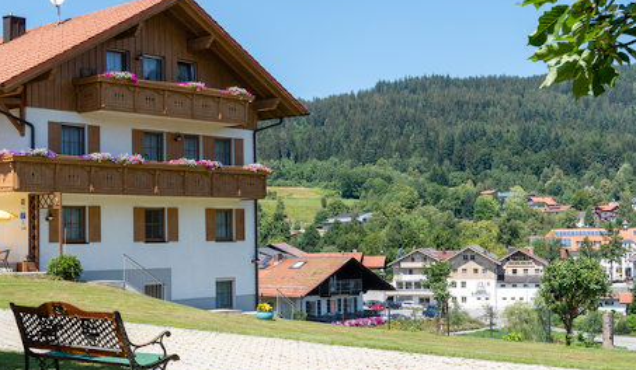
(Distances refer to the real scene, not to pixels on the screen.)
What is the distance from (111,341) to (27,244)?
22874 mm

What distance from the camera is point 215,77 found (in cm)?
3624

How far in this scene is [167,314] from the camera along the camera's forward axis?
21447mm

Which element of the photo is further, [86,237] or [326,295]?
[326,295]

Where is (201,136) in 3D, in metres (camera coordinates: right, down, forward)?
(-4.62, -1.92, 36.01)

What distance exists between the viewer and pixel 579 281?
135ft

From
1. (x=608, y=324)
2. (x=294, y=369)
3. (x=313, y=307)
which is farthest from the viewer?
(x=313, y=307)

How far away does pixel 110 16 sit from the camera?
34581 mm

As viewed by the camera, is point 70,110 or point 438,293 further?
point 438,293

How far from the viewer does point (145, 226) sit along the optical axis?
33715 millimetres

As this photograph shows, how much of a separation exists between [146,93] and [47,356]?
2401 centimetres

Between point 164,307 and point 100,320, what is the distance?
1576 cm

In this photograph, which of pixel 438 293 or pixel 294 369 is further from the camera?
pixel 438 293

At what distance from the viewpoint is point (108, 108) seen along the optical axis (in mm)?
31303

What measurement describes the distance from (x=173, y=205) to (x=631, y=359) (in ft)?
69.1

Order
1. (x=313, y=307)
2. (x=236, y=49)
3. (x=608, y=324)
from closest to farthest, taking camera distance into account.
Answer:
(x=608, y=324)
(x=236, y=49)
(x=313, y=307)

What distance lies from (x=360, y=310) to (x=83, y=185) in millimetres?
30444

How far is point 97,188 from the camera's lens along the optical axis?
30639mm

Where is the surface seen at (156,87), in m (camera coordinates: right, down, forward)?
(-5.83, -3.52, 32.81)

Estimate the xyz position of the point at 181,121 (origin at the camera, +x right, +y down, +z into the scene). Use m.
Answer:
(-5.17, -2.42, 34.50)

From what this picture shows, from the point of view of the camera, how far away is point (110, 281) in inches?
1206

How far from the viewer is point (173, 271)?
3458 centimetres

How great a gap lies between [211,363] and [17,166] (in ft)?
57.7
